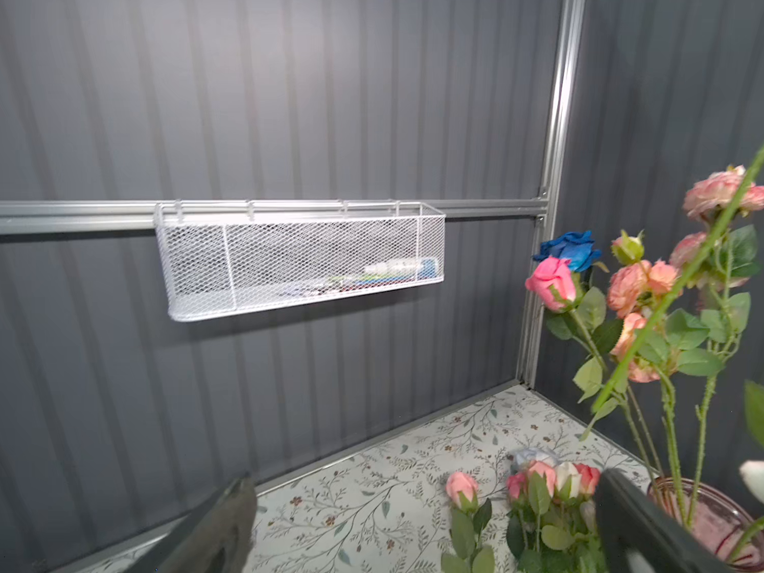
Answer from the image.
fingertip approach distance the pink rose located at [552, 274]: 0.282 m
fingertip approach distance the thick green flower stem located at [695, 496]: 0.173 m
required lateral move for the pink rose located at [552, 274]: Right
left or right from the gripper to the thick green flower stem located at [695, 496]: Right
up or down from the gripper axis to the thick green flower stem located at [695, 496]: Down
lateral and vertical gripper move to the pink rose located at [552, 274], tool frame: Right 0.144 m, down 0.064 m
